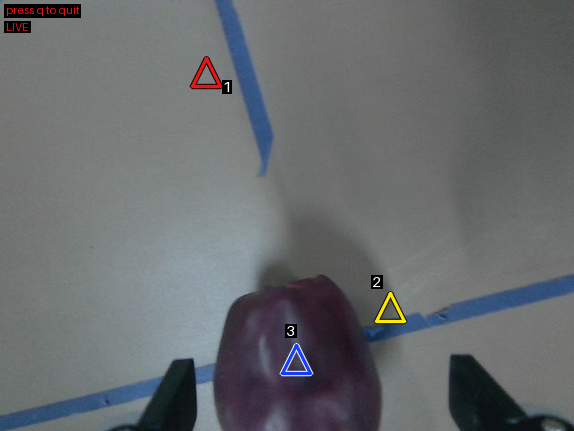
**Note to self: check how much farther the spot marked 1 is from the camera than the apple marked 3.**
5.2 centimetres.

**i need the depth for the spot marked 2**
22.6 centimetres.

